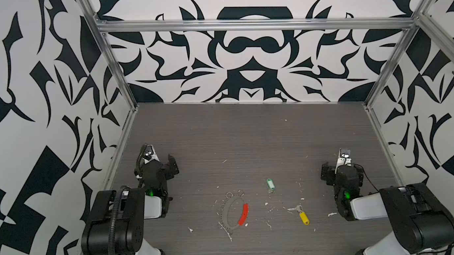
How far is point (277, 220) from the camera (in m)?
0.881
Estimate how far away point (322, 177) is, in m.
0.923
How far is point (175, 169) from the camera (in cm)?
89.9
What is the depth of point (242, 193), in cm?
92.3
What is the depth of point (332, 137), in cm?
114.2
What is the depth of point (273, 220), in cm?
87.2
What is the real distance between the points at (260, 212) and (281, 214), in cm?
7.8
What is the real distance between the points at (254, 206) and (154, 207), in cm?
37.9
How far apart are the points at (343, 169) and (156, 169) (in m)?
0.560
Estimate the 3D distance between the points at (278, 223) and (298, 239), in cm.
8.1
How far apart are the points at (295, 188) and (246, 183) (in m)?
0.186
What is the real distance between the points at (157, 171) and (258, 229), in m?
0.391
